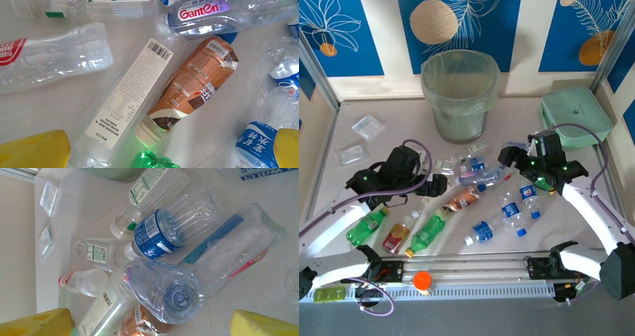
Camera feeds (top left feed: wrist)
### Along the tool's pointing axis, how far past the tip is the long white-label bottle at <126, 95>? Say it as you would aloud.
Twelve centimetres.

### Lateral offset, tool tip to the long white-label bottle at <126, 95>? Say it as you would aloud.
Five centimetres left.

